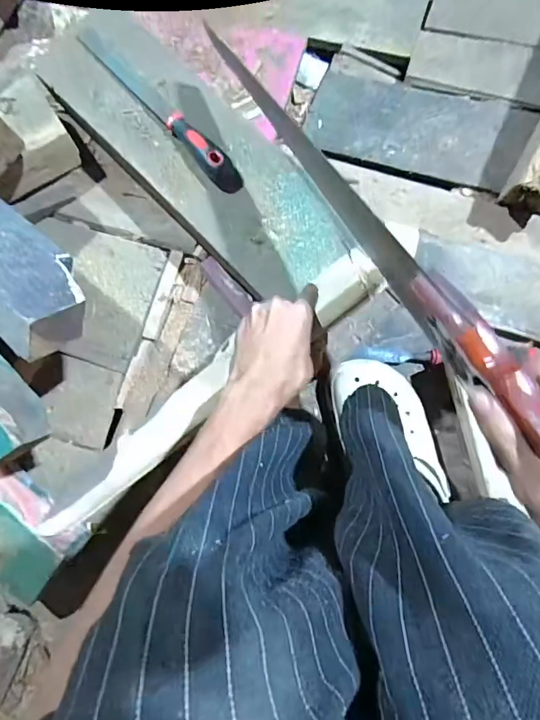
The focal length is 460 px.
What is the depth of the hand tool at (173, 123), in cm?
57.9
